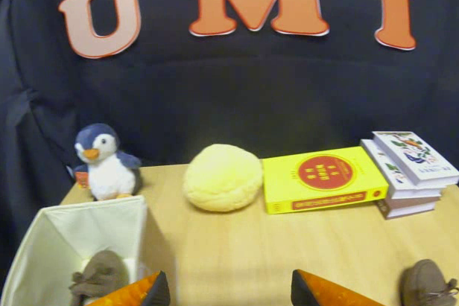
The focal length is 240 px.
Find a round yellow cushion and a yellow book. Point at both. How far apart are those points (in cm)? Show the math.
Round yellow cushion: pixel (222, 177), depth ≈ 46.0 cm
Yellow book: pixel (324, 179), depth ≈ 50.0 cm
Gap across the image ≈ 21.7 cm
Depth gap = 50.0 - 46.0 = 4.0 cm
Total distance = √(gap across the image² + depth gap²) = √(21.7² + 4.0²) = 22.1 cm
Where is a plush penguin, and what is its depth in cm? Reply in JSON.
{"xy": [104, 164], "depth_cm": 50.6}
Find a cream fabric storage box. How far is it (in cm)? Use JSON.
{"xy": [45, 250], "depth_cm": 28.4}
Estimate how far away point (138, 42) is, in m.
0.570
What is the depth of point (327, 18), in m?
0.479
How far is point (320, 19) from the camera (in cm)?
48.0
